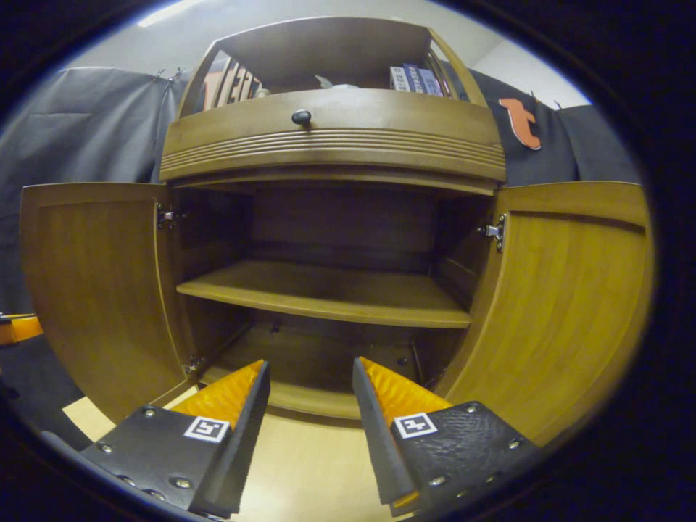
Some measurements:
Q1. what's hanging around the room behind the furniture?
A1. Dark fabric curtains hang around the room behind it.

Q2. distance the shoe cabinet seen at (332, 138) and the dark knob seen at (301, 116)
I need it in mm. A rough figure will do.
A2. 53

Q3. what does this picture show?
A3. A two-fingered gripper with black and orange fingers faces a wooden cabinet with its doors wide open and an empty shelf inside.

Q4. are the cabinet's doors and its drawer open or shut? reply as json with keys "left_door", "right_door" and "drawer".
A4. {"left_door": "open", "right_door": "open", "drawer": "shut"}

